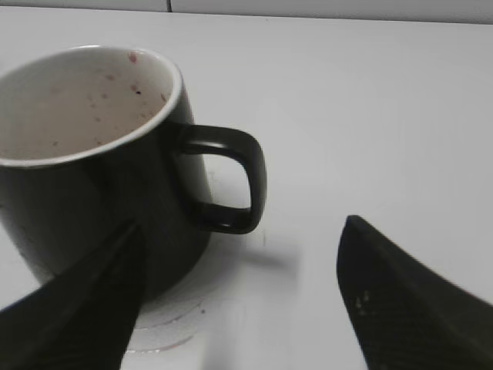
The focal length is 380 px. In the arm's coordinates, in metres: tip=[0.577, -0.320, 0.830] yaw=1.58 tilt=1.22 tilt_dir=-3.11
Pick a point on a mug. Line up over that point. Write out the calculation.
Mug: pixel (112, 156)
Where the gripper would land: (252, 331)
Error right in the picture ≈ -0.040 m
Error up in the picture ≈ 0.021 m
Picture right, in the arm's axes = (cos(yaw), sin(yaw)) = (cos(1.58), sin(1.58)) = (-0.009, 1.000)
Picture up, in the arm's axes = (-sin(yaw), cos(yaw)) = (-1.000, -0.009)
Move = error right × picture right + error up × picture up = -0.040 × (-0.009, 1.000) + 0.021 × (-1.000, -0.009) = (-0.021, -0.040) m
Target = tip + move = (0.577, -0.320) + (-0.021, -0.040) = (0.556, -0.360) m
Length of the move = √((-0.021)² + (-0.040)²) = 0.045 m
Lined up before the move (within 0.02 m)? 0.045 ≥ 0.02, so no
